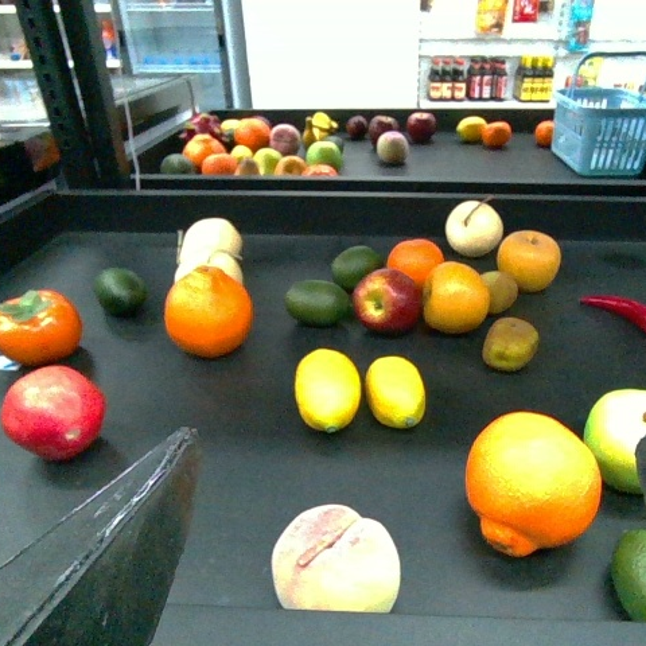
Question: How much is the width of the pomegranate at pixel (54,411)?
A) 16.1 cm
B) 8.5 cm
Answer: B

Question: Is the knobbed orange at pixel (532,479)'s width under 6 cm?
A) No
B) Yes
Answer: A

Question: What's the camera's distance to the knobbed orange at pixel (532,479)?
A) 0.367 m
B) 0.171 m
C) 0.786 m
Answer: A

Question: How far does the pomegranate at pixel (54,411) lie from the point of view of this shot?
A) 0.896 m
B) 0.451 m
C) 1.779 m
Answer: B

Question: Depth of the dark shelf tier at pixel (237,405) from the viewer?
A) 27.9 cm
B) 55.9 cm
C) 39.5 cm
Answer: B

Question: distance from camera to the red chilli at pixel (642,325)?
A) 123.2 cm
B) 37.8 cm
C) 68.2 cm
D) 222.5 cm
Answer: C

